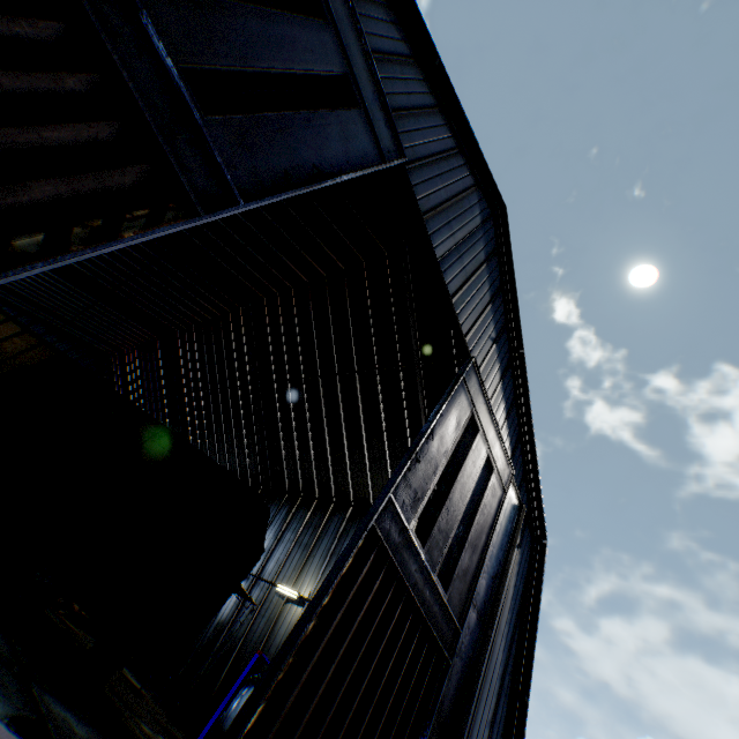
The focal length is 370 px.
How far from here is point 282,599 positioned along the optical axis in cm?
1847

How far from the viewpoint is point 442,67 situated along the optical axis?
11.0 metres

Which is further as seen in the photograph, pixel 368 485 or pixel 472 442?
pixel 368 485

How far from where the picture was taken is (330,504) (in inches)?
850

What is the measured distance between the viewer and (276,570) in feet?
65.6

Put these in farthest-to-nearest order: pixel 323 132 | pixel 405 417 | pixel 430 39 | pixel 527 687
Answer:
pixel 405 417 > pixel 527 687 > pixel 430 39 > pixel 323 132

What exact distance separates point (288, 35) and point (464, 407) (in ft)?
29.3

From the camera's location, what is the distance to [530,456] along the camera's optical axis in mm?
14391

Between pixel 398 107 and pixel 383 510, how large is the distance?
385 inches

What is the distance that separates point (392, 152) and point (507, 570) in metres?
12.3

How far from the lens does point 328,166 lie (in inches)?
274

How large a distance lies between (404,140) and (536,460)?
39.1 ft

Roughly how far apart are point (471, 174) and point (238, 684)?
1916cm

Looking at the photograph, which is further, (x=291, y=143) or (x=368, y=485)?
(x=368, y=485)

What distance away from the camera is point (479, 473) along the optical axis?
11031mm

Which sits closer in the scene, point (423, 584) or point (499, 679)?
point (423, 584)

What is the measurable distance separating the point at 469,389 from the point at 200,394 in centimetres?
2635

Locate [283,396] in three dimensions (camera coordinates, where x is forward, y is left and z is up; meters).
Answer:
(23.89, 5.56, -1.75)

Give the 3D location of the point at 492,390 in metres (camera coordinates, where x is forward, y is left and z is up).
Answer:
(12.46, -4.15, -0.72)

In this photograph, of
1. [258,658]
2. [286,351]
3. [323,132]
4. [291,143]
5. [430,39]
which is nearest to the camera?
[291,143]

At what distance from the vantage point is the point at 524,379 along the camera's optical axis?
47.0ft

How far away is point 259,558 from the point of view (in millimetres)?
10750

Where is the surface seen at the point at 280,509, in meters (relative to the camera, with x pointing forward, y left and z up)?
(23.50, 5.69, -8.92)
